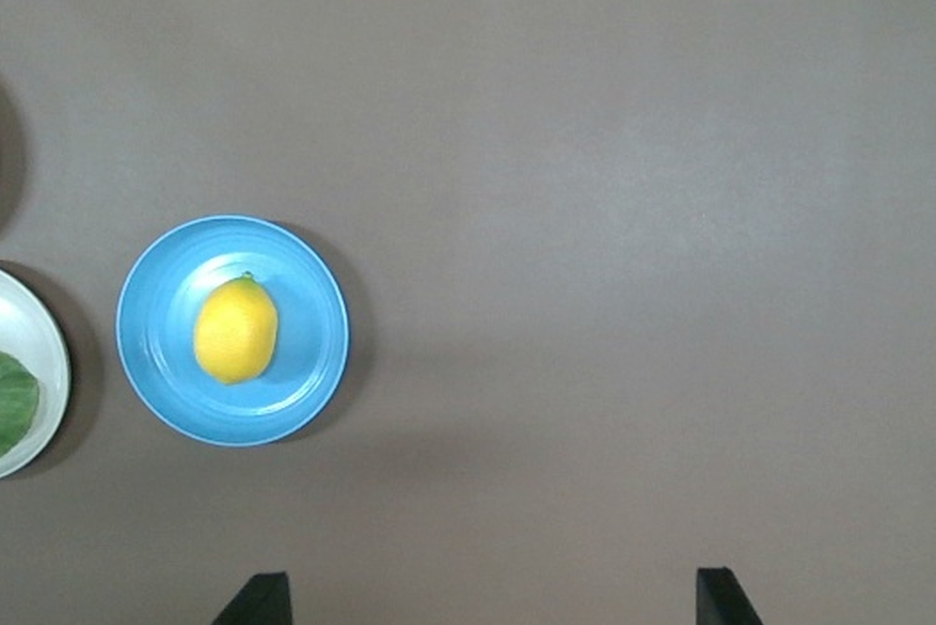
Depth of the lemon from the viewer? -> About 21.9 inches
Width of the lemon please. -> About 2.5 inches
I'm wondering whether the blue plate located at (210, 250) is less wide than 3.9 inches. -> No
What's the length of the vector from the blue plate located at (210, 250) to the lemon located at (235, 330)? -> About 3.7 inches
